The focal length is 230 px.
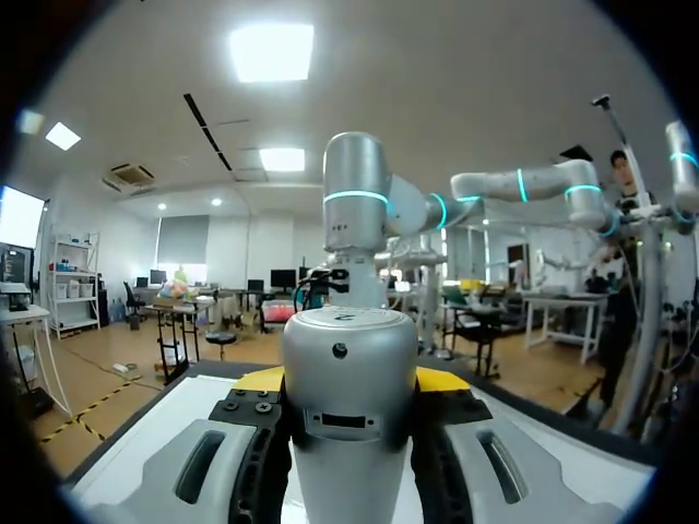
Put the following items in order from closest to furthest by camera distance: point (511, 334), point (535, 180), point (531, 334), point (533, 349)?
point (535, 180) → point (533, 349) → point (531, 334) → point (511, 334)

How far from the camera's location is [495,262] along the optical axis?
452.0 centimetres

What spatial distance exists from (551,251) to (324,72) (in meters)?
5.026

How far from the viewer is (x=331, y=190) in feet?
1.059

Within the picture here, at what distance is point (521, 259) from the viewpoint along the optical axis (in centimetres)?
447.8

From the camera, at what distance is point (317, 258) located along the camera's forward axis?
4.685m

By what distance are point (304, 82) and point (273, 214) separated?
328.1 cm

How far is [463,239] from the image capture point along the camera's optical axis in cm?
458.8

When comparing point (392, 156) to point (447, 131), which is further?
point (392, 156)

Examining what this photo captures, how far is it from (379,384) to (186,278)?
7.358 ft

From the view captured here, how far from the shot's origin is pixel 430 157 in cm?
280.5

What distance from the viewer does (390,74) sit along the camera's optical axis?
4.640 ft

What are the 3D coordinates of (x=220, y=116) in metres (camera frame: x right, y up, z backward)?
(-1.402, 1.607, -1.705)

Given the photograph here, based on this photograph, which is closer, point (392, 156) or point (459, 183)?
point (459, 183)

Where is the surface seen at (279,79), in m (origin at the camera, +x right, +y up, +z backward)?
(-0.621, 1.570, -1.336)

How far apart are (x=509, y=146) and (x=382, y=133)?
65.50 inches

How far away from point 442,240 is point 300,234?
297.6cm

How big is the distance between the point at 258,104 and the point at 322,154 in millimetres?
1265

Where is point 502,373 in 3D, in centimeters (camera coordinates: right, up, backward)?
(155.8, -109.1, -189.4)

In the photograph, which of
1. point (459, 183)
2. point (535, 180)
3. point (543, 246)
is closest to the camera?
point (535, 180)

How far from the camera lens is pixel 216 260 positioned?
4.096m

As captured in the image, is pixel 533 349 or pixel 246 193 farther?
pixel 246 193

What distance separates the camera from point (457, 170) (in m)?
3.078
